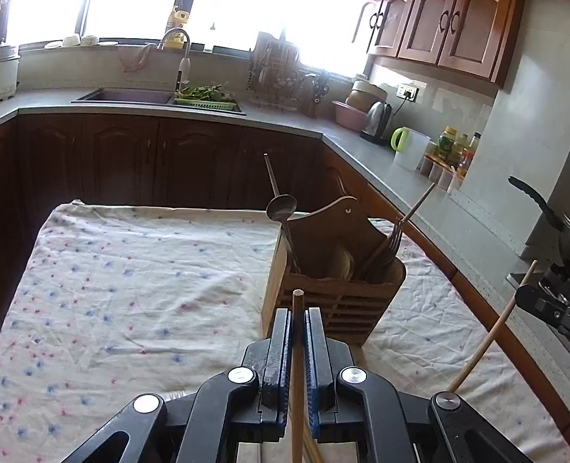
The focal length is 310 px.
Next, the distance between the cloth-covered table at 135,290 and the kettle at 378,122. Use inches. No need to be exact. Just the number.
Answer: 55
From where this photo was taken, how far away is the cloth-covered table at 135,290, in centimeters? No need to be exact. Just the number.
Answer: 38
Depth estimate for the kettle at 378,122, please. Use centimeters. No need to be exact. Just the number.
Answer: 143
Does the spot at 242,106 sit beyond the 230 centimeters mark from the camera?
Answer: no
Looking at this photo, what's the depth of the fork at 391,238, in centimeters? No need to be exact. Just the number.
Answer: 38
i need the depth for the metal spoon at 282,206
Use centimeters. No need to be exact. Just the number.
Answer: 32
